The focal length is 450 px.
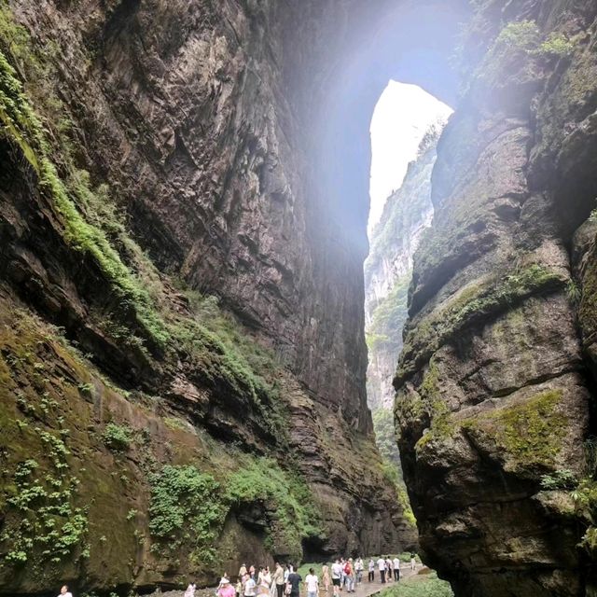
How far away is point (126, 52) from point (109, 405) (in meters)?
14.0

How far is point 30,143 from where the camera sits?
9.59 metres

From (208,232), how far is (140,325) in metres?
9.18

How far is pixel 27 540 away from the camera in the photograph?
6988 millimetres

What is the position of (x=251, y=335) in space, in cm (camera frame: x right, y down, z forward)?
(-255, 199, 2431)

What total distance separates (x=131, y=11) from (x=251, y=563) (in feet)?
66.6

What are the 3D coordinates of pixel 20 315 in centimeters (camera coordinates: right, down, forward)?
(-524, 32, 847)

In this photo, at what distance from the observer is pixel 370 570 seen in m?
20.7

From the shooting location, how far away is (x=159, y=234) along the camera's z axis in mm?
18344

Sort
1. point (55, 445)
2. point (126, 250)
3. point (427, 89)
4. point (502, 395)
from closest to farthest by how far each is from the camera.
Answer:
1. point (55, 445)
2. point (502, 395)
3. point (126, 250)
4. point (427, 89)

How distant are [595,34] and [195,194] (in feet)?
49.0

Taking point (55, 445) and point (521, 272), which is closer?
point (55, 445)

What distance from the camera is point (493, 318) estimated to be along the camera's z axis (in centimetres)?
1100

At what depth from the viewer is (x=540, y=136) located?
12.8 m

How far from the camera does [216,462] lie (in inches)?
565

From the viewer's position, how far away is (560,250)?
1059 centimetres

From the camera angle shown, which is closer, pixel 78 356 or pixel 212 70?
pixel 78 356

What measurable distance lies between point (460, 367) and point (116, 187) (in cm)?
1304

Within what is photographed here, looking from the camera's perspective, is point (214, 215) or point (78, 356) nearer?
point (78, 356)

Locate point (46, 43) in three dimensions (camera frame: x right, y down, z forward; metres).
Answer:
(-7.50, -7.58, 13.38)

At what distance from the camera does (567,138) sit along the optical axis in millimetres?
10305

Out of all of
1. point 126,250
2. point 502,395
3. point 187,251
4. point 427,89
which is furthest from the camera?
point 427,89

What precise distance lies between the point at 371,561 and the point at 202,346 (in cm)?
1332
